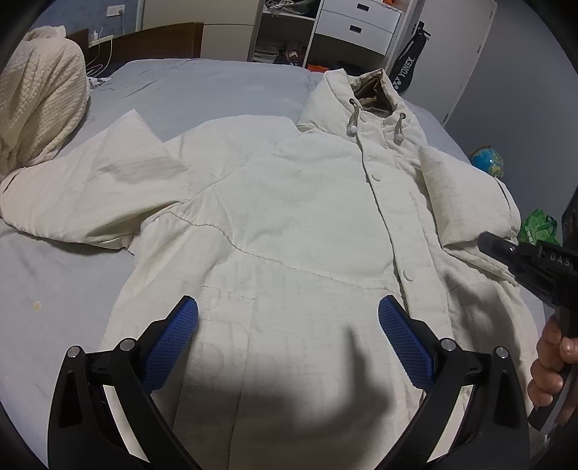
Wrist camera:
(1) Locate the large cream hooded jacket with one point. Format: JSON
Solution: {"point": [289, 202]}
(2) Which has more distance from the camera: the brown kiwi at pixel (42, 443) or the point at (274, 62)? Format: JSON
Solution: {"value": null}
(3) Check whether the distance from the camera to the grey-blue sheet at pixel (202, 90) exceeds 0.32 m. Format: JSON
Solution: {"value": true}
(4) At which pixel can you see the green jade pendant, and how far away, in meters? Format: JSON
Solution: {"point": null, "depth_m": null}
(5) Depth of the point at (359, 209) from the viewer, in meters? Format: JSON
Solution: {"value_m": 0.243}
